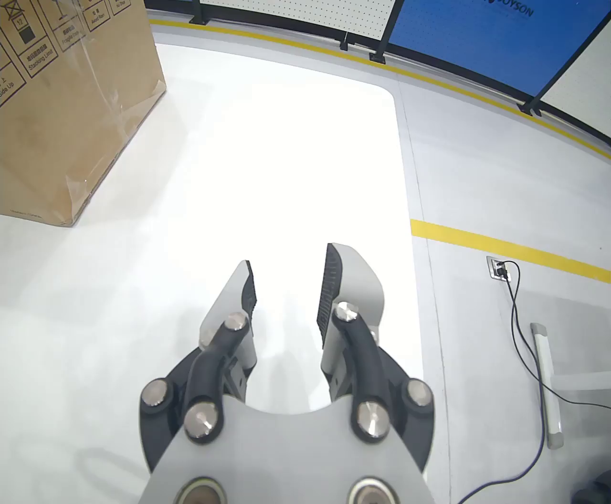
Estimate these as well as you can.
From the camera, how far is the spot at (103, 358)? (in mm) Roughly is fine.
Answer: 168 mm
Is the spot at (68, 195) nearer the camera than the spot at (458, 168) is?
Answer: yes
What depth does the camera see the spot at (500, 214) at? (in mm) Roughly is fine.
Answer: 1199 mm
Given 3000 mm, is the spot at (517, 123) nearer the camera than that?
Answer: yes
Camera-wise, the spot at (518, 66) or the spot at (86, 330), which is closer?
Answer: the spot at (86, 330)
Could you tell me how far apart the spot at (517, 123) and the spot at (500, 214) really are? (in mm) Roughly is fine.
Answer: 1196 mm
